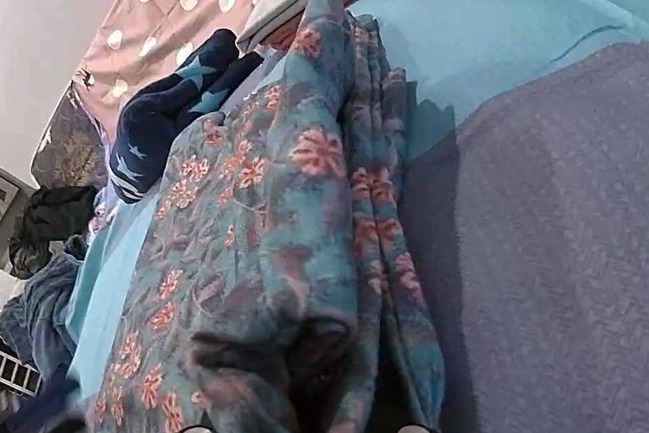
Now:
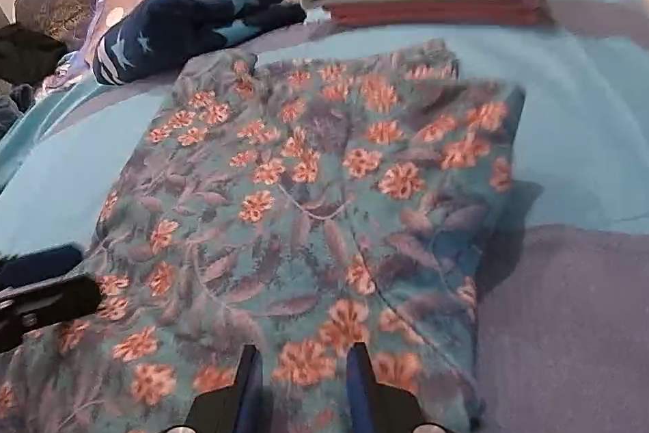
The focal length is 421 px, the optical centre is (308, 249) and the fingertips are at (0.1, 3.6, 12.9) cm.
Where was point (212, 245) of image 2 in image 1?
[204, 273]
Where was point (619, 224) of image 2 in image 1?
[560, 60]
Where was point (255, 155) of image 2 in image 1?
[234, 188]
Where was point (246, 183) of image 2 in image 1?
[227, 214]
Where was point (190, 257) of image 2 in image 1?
[190, 290]
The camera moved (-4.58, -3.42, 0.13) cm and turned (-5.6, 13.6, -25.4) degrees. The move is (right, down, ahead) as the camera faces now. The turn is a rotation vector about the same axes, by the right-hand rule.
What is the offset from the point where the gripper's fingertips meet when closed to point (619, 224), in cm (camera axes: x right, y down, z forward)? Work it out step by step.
In image 1: (560, 60)
Lens distortion: too large to triangulate
Estimated depth ~ 15.1 cm
Right of the camera ~ 14.0 cm
Down from the camera ~ -1.2 cm
Offset = (right, down, depth) - fingertips = (14.0, -1.2, 15.1) - (0.1, 3.6, 12.9) = (13.9, -4.8, 2.2) cm
If I closed now, would that point be between the fingertips? no
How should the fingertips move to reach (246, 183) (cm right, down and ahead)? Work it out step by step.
In image 1: (227, 214)
Lens distortion: small
With the camera's turn undone = (227, 214) rotated by (5.6, -13.6, 25.4) degrees = (153, 112)
Parallax in x = 153 - 246 = -93 px
Pixels from centre = 153 - 308 = -155 px
Depth = (focal length * move right - pixels from centre * move ahead) / parallax = (421 * (-4.58) - (-155) * 0.13) / (-93) = (-1928.18 - (-20.15)) / (-93) = -1908.03 / (-93) = 20.5 cm
Right of the camera = (x - centre x) * depth / focal length = (246 - 308) * 20.5 / 421 = -3.0 cm
Down from the camera = (y - centre y) * depth / focal length = (183 - 249) * 20.5 / 421 = -3.2 cm
Offset = (right, down, depth) - fingertips = (-3.0, -3.2, 20.5) - (0.1, 3.6, 12.9) = (-3.1, -6.8, 7.6) cm
If I closed now, would that point be between the fingertips? no
